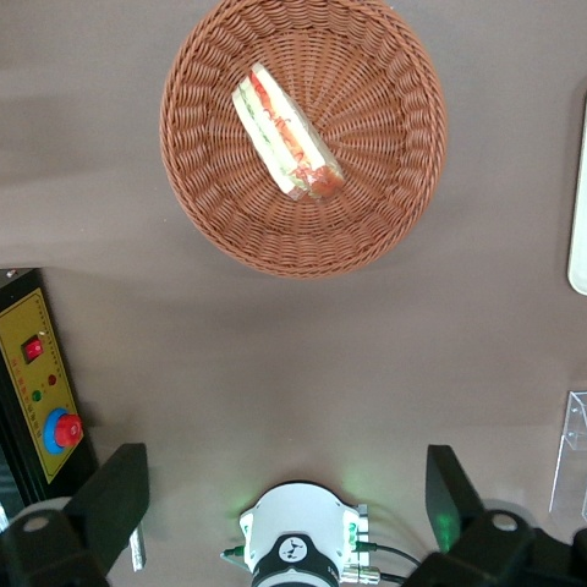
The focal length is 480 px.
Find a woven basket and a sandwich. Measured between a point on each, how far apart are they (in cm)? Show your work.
Woven basket: at (354, 66), depth ~ 49.4 cm
Sandwich: at (302, 165), depth ~ 42.5 cm
Difference across the image ~ 13.4 cm
Depth difference = 49.4 - 42.5 = 6.9 cm
Straight-line distance = sqrt(difference across the image**2 + depth difference**2) = sqrt(13.4**2 + 6.9**2) = 15.1 cm
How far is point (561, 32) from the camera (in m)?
0.492
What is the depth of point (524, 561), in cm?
9.4
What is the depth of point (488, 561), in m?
0.090
